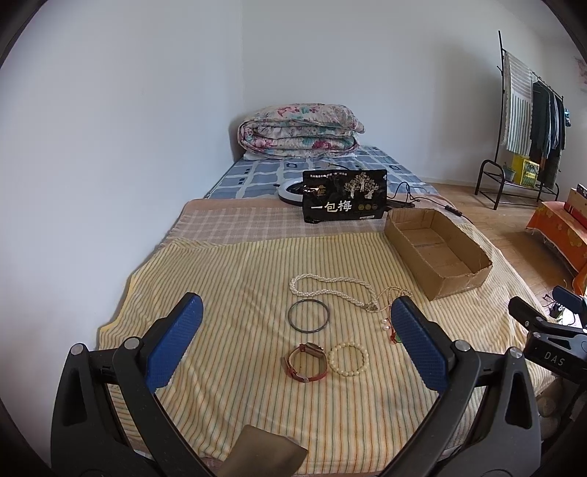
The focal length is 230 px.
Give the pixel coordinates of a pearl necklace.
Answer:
(330, 286)

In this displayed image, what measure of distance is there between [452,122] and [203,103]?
204.1 cm

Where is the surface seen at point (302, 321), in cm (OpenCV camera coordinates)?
(1.3, 14.7, 35.2)

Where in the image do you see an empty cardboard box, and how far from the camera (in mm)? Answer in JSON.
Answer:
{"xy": [437, 250], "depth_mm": 480}

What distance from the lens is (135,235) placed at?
1.465 ft

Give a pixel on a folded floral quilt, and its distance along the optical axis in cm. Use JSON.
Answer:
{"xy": [299, 130], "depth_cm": 122.2}

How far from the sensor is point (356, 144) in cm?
127.3

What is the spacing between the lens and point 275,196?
0.794 metres

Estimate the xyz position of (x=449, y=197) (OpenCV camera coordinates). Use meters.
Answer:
(1.300, -0.287, 1.574)

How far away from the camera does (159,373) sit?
0.061 meters

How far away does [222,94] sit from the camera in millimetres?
1003

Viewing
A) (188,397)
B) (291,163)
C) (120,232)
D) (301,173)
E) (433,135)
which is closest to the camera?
(188,397)

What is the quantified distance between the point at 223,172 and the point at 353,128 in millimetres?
771

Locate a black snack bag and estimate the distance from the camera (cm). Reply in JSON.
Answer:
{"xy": [345, 200], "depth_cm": 59.8}

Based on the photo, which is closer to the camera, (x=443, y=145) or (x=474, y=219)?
(x=474, y=219)

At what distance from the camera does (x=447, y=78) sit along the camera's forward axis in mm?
1315

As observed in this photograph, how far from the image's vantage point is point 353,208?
1.997ft

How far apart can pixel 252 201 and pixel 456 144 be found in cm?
205.6

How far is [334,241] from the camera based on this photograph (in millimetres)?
538

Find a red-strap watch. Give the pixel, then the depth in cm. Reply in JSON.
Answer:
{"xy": [306, 363], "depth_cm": 28.8}

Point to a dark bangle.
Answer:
[308,316]

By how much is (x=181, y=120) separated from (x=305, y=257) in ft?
2.025

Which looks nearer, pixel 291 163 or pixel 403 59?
pixel 291 163
